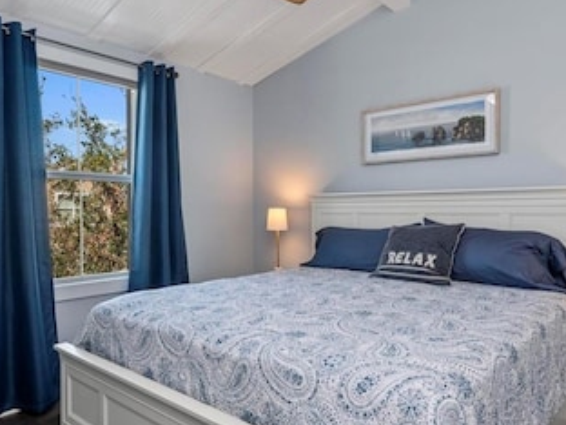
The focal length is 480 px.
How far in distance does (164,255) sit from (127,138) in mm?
972

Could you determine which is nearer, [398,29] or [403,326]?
[403,326]

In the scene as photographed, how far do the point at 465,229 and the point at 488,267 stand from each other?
13.4 inches

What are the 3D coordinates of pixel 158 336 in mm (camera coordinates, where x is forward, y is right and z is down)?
(2019, -517, 515)

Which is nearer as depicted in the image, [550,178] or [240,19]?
[550,178]

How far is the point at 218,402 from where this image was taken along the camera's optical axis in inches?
68.5

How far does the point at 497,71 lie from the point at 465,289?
1527 mm

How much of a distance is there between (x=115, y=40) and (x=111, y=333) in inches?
89.4

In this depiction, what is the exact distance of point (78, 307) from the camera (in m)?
3.44

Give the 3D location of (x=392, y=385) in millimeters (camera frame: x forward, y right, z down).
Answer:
(1350, 303, 478)

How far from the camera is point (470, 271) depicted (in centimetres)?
283

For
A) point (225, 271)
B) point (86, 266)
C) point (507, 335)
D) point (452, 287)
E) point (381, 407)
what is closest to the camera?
point (381, 407)

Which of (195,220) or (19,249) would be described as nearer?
(19,249)

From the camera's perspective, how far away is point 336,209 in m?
3.94

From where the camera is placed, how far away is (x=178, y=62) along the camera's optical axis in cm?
400

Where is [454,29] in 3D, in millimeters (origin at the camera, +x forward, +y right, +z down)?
(3372, 1198, -1277)

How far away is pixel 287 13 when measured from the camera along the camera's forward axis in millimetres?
3679

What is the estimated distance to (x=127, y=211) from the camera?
12.4ft

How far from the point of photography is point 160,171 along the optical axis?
12.3ft

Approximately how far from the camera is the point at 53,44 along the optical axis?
322 cm

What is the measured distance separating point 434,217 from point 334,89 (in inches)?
55.1

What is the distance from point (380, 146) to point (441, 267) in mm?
1269

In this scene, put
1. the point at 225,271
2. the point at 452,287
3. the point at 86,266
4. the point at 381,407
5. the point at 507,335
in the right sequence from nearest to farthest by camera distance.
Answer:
the point at 381,407 < the point at 507,335 < the point at 452,287 < the point at 86,266 < the point at 225,271
